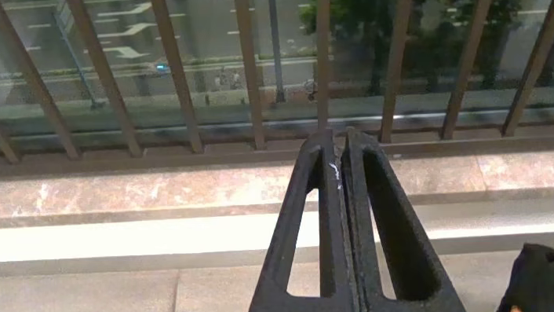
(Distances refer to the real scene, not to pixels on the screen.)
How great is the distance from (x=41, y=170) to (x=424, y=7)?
784 mm

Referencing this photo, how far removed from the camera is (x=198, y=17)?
815mm

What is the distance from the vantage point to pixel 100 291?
119.8cm

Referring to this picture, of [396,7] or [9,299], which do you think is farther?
[9,299]

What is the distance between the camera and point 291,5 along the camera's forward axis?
799 mm

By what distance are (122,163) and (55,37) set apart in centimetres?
28.0

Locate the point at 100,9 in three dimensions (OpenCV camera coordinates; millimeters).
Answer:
(-272, -225, 798)

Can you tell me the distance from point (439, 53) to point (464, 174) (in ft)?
0.867

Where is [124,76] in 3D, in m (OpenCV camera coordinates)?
(-0.266, -0.138, 0.903)

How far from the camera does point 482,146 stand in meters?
0.999

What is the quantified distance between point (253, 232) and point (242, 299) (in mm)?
170

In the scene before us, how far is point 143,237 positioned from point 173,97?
362 mm

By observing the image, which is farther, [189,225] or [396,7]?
[189,225]

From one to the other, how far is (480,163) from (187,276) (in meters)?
0.702

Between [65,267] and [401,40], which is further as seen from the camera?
[65,267]

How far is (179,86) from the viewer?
0.899 metres

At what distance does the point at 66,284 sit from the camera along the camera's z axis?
1217 mm

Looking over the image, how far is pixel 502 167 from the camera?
1.007m

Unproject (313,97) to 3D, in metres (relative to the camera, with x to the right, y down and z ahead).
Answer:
(0.067, -0.108, 0.950)

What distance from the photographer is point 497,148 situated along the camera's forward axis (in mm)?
1004

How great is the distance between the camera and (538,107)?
39.38 inches
